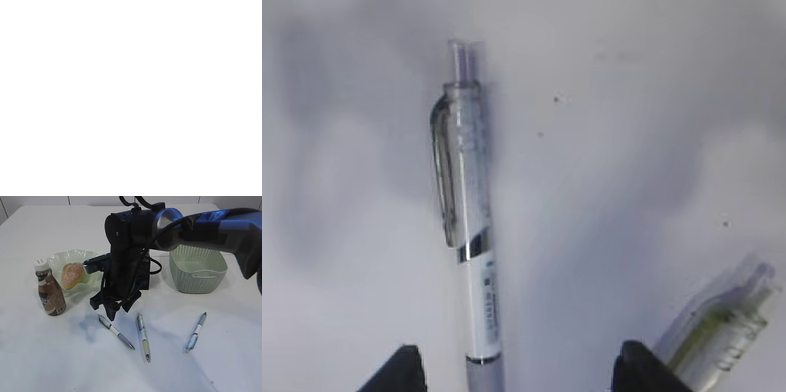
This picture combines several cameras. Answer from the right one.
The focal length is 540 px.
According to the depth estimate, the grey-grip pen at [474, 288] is 170 millimetres from the camera.
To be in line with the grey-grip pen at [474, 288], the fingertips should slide 11 millimetres left.
